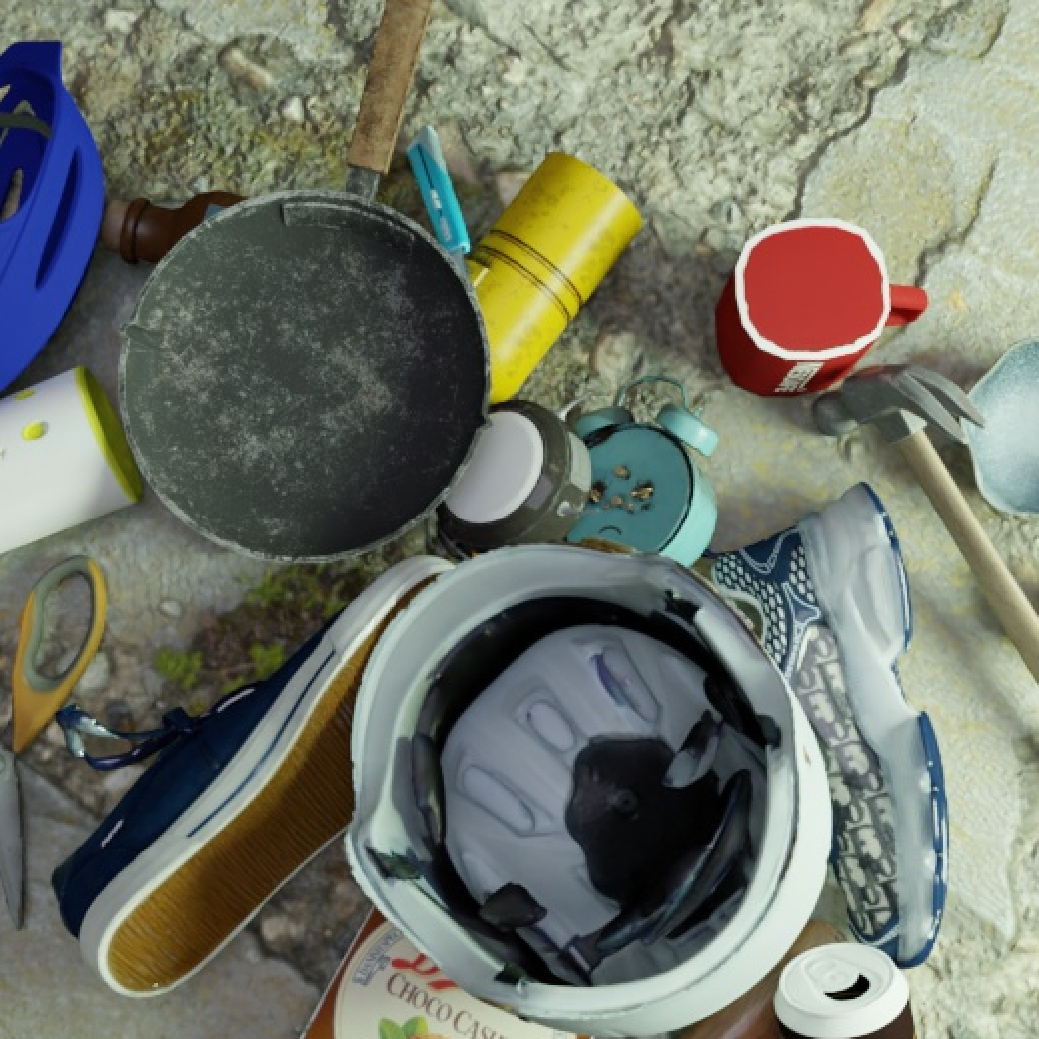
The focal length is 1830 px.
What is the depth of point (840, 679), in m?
0.979
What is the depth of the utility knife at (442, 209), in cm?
104.6
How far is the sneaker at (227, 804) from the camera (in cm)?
102.7
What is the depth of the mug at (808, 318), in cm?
104.2
